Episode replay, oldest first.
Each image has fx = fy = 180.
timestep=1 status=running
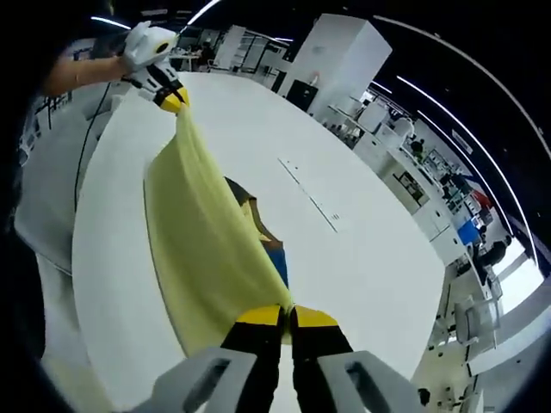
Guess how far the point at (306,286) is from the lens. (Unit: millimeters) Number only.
309
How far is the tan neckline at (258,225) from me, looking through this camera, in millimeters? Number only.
345
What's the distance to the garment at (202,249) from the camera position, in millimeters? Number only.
167
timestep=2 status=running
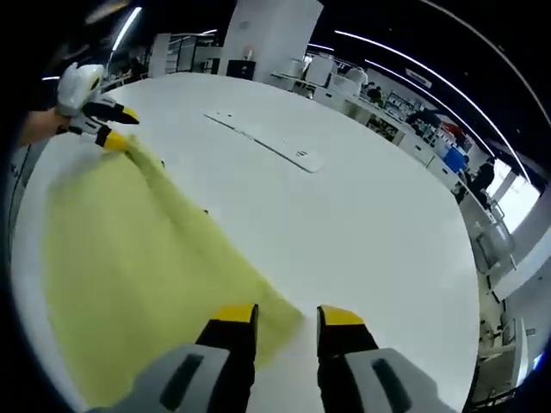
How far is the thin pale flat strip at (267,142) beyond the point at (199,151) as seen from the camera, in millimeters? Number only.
58
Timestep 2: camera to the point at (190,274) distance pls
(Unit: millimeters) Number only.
122
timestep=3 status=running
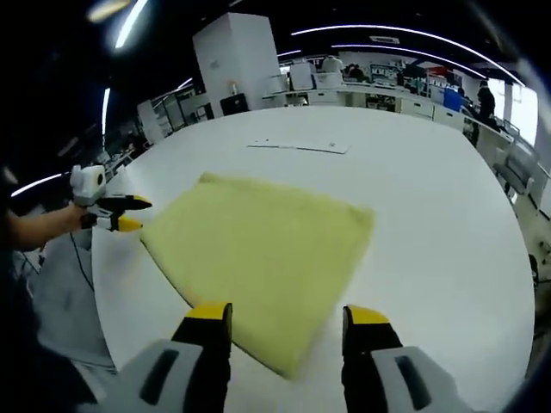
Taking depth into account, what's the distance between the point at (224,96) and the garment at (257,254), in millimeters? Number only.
3102
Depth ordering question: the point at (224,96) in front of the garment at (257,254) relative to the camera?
no
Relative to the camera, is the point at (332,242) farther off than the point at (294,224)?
no
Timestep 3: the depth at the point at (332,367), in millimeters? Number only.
110
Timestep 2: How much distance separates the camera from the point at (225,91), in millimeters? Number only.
525
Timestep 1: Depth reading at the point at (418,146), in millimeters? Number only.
4227
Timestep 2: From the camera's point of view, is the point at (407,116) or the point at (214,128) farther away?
point at (407,116)
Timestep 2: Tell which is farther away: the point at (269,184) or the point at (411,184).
point at (411,184)
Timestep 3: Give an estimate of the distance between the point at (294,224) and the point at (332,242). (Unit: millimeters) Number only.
56
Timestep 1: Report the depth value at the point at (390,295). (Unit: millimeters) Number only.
376
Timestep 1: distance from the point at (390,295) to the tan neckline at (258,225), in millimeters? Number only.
365
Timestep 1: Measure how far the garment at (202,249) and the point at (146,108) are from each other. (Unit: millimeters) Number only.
723
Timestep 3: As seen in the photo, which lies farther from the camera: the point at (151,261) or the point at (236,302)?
point at (151,261)
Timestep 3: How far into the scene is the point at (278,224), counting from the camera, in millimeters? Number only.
235
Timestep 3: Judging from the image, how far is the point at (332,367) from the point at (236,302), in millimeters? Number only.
114
